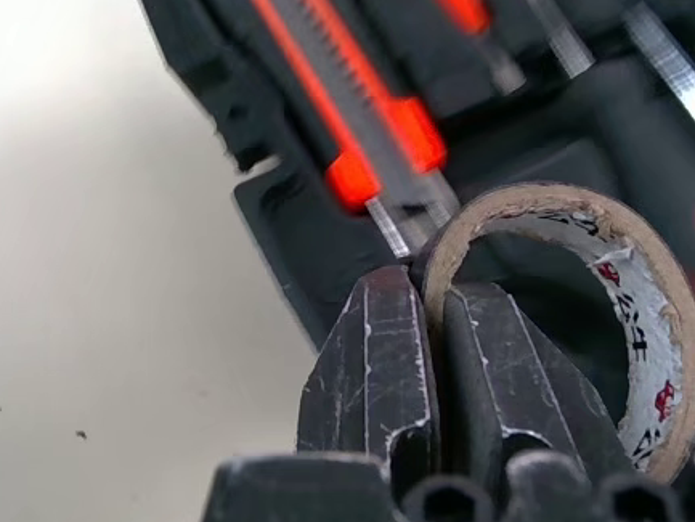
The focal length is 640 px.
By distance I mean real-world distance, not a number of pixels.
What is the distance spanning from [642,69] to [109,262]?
147 mm

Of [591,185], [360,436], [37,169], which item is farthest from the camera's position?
[37,169]

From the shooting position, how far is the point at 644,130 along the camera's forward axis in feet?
0.492

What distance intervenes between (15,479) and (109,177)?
8.0cm

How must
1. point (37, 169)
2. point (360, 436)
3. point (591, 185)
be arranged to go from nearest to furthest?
point (360, 436) → point (591, 185) → point (37, 169)

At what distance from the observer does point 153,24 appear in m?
0.165

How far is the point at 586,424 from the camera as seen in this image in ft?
0.209

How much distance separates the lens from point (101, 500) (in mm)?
148

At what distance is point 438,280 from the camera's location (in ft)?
0.368

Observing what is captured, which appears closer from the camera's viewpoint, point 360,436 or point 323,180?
point 360,436

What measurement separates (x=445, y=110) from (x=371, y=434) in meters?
0.118

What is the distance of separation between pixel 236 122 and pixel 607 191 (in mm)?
90

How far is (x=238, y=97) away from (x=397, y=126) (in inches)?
1.54

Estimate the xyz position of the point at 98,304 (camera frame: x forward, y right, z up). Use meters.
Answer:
(0.165, -0.063, -0.011)

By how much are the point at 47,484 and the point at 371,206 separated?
0.328 feet

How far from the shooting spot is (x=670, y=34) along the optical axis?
0.167m

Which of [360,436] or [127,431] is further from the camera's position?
[127,431]

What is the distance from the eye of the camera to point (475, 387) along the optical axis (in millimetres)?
68

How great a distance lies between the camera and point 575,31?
16.8cm

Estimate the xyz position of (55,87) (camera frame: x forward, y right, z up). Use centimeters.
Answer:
(18.9, -8.4, 5.0)

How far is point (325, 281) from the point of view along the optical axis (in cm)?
14.1

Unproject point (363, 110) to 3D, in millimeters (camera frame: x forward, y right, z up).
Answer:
(158, 4, 37)

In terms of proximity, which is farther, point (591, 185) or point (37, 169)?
point (37, 169)
